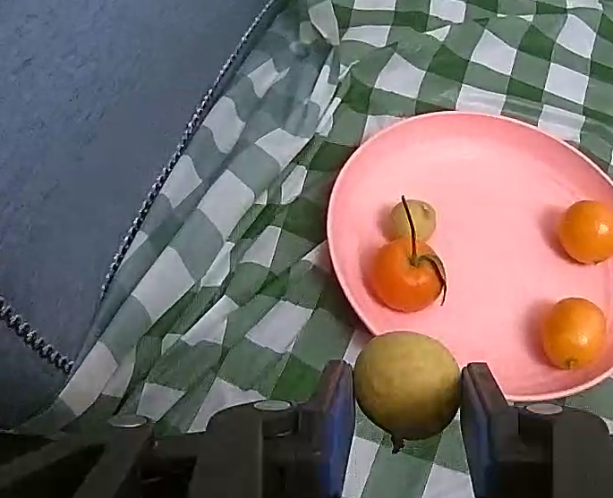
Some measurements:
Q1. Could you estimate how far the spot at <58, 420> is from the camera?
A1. 26.7 centimetres

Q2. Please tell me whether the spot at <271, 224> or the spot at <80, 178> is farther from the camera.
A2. The spot at <271, 224>

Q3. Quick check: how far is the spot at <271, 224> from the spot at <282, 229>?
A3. 0.7 centimetres

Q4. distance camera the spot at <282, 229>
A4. 37.3 centimetres

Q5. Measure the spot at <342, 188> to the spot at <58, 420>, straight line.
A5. 20.0 centimetres

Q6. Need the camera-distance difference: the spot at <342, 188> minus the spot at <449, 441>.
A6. 5.5 centimetres

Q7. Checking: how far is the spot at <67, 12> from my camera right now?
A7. 26.7 centimetres

